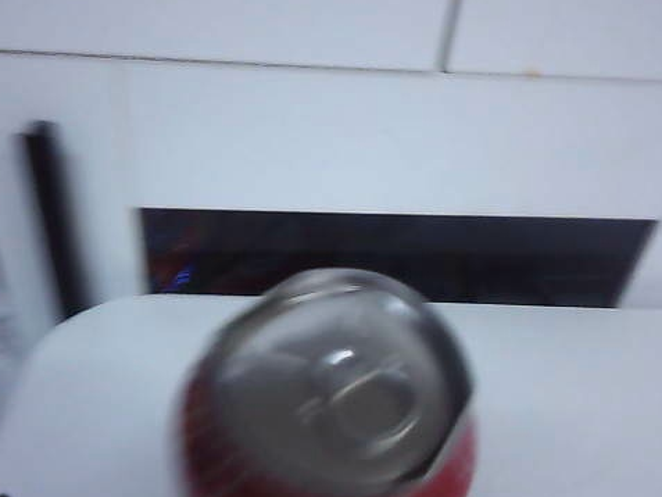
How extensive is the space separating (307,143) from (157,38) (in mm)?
73

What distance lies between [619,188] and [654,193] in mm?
18

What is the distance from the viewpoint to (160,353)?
27.5 cm

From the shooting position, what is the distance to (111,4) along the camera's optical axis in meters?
0.232

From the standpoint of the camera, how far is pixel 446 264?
322 mm

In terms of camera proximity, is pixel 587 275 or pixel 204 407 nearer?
pixel 204 407

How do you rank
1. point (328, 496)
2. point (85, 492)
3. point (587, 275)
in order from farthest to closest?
1. point (587, 275)
2. point (85, 492)
3. point (328, 496)

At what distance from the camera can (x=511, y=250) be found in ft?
1.043

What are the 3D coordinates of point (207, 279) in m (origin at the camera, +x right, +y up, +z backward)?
(-0.062, -0.016, -0.317)

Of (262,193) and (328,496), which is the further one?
(262,193)

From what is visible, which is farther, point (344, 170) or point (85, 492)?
point (344, 170)

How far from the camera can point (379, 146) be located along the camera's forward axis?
276 millimetres

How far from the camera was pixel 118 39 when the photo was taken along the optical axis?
0.240 meters

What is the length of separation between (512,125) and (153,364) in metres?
0.185

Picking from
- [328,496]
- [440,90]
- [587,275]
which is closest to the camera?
[328,496]

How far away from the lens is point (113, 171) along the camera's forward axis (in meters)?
0.274

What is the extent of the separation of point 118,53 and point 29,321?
0.514 feet

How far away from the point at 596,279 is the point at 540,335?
50 mm

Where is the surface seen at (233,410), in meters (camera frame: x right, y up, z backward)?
(-0.019, -0.031, -0.120)

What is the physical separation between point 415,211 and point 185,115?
113 mm

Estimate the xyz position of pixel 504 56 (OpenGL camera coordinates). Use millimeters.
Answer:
(69, 76, -255)

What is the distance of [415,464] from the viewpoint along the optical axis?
116 mm

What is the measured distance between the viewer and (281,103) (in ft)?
0.856
